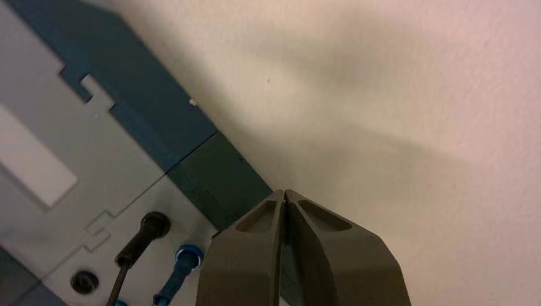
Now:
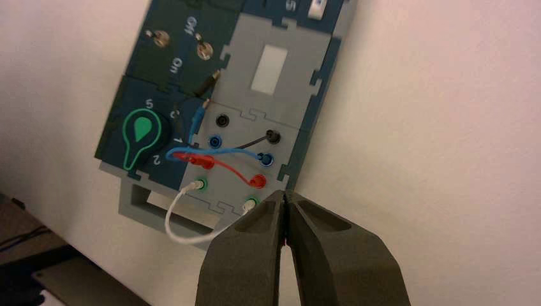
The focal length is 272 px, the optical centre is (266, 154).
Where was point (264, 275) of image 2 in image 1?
on the gripper
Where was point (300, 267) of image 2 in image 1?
on the gripper
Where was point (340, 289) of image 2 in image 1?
on the gripper
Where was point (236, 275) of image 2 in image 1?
on the gripper
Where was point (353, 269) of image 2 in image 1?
on the gripper
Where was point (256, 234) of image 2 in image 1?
on the gripper
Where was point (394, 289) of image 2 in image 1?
on the gripper
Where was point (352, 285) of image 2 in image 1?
on the gripper
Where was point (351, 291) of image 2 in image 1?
on the gripper
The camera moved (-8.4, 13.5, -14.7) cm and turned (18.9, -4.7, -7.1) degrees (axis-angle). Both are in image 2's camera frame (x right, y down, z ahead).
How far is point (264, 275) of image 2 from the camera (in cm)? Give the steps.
Same point in image 1: it moves with the camera, so can't triangulate
Depth by eye ≈ 6.9 cm
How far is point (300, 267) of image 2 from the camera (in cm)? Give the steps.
Same point in image 1: it moves with the camera, so can't triangulate
Depth by eye ≈ 11.0 cm
